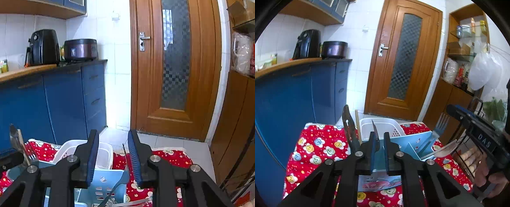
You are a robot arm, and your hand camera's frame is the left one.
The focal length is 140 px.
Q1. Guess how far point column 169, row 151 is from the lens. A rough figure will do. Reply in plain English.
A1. The picture puts point column 169, row 151 at a depth of 40 cm.

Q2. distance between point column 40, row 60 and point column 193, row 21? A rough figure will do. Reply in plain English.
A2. The distance from point column 40, row 60 to point column 193, row 21 is 129 cm.

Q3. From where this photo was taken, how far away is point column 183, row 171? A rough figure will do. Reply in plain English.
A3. Seen from the camera, point column 183, row 171 lies at a depth of 7 cm.

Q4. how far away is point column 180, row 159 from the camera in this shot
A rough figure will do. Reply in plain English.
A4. Seen from the camera, point column 180, row 159 lies at a depth of 36 cm.

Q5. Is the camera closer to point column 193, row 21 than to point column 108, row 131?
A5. Yes.

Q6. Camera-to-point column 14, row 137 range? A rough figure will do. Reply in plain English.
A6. In camera coordinates, point column 14, row 137 has a depth of 17 cm.

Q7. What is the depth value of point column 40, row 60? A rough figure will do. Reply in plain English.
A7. In this image, the depth of point column 40, row 60 is roughly 76 cm.

